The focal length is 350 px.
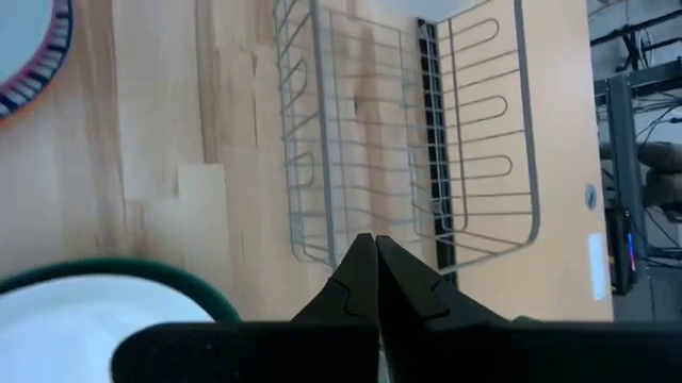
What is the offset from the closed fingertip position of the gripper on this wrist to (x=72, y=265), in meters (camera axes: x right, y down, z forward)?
(-0.209, 0.034, 0.139)

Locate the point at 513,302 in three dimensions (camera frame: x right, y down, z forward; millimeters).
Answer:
(333, 222, 693)

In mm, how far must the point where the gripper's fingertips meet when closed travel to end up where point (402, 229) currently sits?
399

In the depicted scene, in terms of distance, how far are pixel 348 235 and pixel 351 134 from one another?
13.1 centimetres

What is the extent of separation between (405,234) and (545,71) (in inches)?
24.42

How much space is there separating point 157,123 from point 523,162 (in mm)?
692

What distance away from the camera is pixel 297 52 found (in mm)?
411

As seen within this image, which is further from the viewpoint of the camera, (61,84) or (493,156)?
(493,156)

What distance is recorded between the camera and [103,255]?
0.288 metres

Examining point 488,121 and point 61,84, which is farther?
point 488,121

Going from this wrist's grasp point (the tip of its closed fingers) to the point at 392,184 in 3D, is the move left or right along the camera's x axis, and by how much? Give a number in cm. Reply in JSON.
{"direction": "right", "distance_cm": 5.4}

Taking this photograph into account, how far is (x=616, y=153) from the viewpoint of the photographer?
208.0cm

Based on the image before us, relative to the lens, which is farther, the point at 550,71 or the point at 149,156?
the point at 550,71

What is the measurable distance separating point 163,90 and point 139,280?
0.566 ft

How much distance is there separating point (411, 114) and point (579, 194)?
67.1 cm

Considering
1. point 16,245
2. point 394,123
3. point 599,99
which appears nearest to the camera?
point 16,245

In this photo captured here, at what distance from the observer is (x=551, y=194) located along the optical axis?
2.692 ft

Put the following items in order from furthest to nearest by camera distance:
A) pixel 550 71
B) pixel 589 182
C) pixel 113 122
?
1. pixel 589 182
2. pixel 550 71
3. pixel 113 122

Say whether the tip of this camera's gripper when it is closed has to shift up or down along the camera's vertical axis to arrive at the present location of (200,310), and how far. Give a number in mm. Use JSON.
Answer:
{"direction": "down", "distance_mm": 83}

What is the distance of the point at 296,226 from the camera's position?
399 mm

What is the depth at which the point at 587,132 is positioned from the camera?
0.980 meters

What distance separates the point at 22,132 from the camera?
0.861ft

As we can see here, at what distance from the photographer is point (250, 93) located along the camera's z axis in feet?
1.227

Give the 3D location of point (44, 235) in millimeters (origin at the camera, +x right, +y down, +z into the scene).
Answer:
(-236, 34, 266)

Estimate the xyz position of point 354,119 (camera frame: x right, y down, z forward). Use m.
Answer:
(0.009, -0.096, 0.457)

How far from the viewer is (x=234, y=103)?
0.363 metres

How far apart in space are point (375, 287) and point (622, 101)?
2.607 metres
